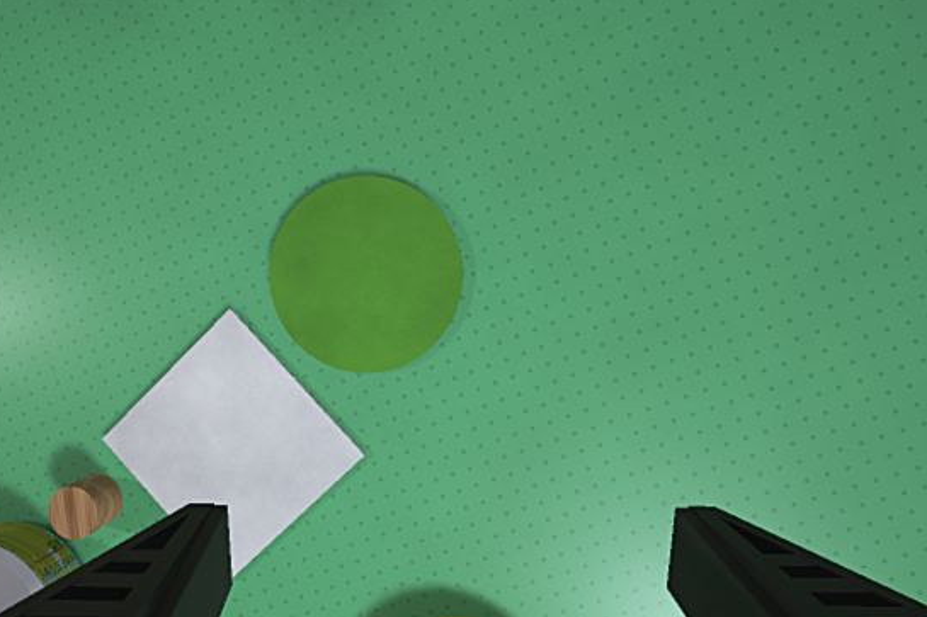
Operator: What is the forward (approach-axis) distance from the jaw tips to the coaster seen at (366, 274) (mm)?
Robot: 209 millimeters
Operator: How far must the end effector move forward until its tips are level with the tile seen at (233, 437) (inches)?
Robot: 8.1 inches
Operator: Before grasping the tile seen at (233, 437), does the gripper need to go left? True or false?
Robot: true
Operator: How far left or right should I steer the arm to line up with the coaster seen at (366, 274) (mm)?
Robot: left 22 millimeters
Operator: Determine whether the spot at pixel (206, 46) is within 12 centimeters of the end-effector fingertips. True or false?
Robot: false
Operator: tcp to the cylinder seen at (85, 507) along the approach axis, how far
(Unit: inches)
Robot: 7.5 inches
